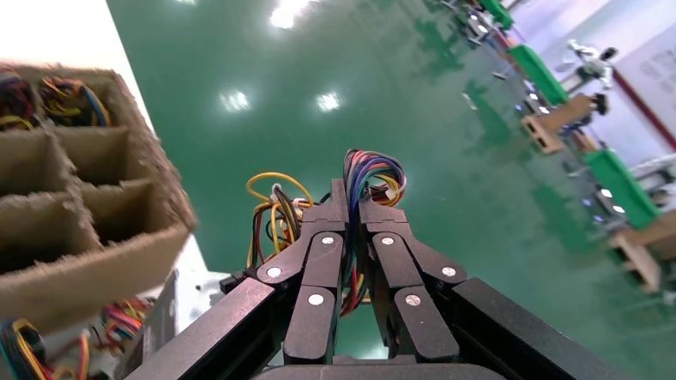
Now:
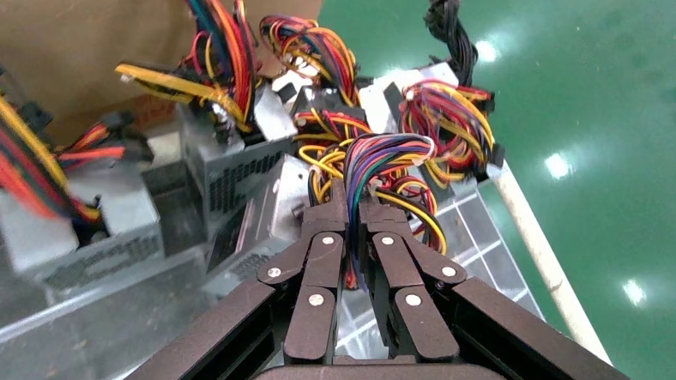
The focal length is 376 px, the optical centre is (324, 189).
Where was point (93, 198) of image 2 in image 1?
out of view
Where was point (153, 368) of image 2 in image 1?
on the gripper
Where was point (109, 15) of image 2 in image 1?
out of view
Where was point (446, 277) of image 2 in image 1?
on the gripper
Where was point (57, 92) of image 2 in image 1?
out of view
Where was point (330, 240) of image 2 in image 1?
on the gripper
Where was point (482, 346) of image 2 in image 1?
on the gripper
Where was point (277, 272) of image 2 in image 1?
on the gripper
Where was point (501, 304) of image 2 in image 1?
on the gripper
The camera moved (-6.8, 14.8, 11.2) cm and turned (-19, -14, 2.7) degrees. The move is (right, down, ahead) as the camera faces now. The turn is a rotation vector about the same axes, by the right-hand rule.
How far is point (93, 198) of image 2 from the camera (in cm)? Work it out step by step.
In image 1: out of view, so can't triangulate
Depth ≈ 25.2 cm
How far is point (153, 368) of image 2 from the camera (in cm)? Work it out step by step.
In image 1: it moves with the camera, so can't triangulate
Depth ≈ 7.3 cm
